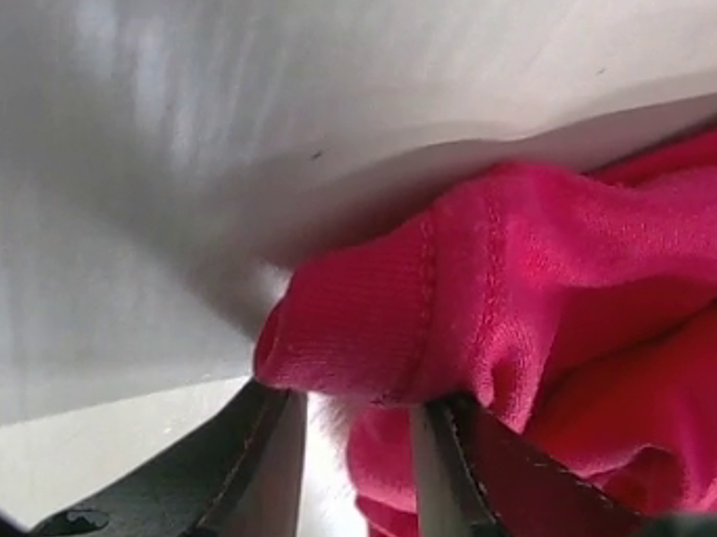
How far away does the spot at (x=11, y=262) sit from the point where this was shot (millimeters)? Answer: ~92 mm.
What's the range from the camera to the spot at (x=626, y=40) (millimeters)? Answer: ~101 mm.
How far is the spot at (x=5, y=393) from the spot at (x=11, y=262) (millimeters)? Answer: ~36 mm.
